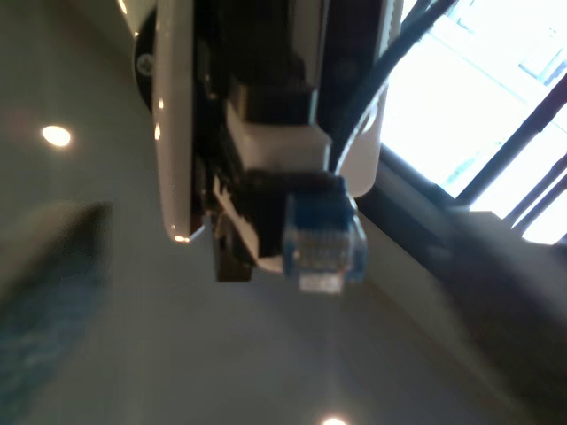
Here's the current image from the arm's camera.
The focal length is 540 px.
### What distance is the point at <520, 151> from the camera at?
2.11 m from the camera.

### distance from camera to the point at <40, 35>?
About 2.17 m from the camera.

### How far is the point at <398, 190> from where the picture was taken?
About 2.13 m.

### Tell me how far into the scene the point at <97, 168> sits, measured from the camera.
2.08 m, roughly.

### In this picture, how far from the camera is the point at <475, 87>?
2.41 m from the camera.

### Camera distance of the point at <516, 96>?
2.34 m from the camera.

